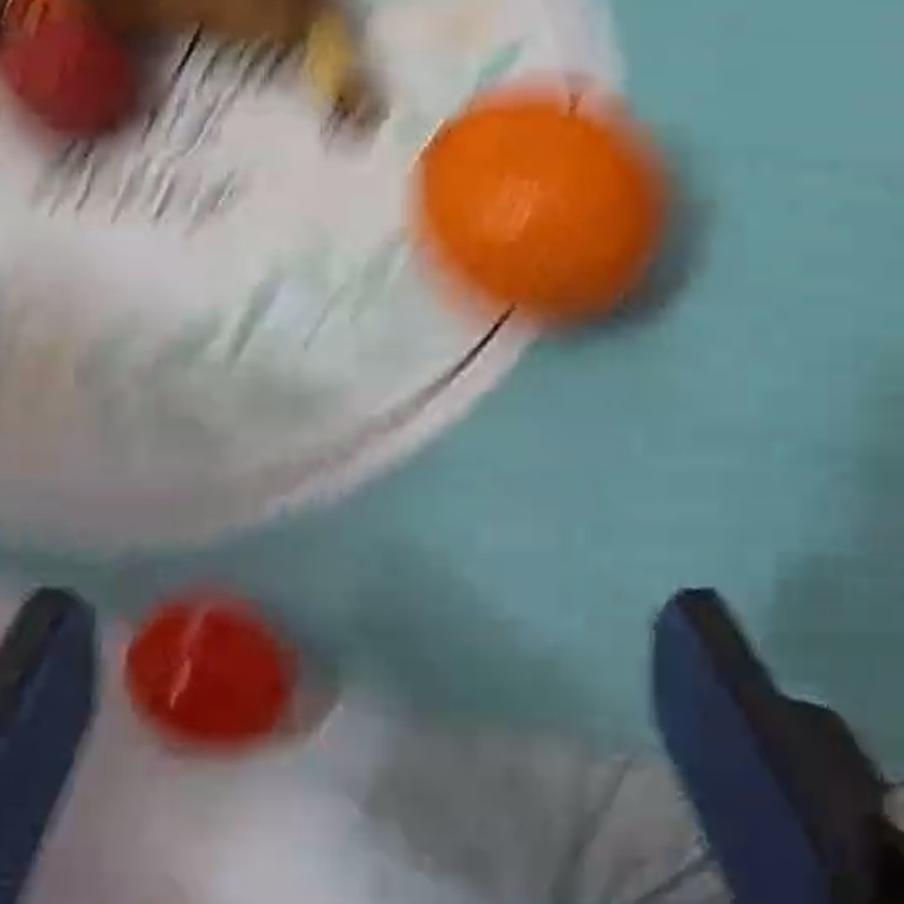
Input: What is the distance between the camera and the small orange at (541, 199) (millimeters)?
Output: Maybe 173 mm.
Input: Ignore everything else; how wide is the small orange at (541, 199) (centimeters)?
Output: Close to 4.6 cm.
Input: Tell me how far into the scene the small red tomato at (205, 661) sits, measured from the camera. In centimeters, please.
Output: Roughly 16.0 cm.
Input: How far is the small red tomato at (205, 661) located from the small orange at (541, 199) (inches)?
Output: It's about 3.8 in.
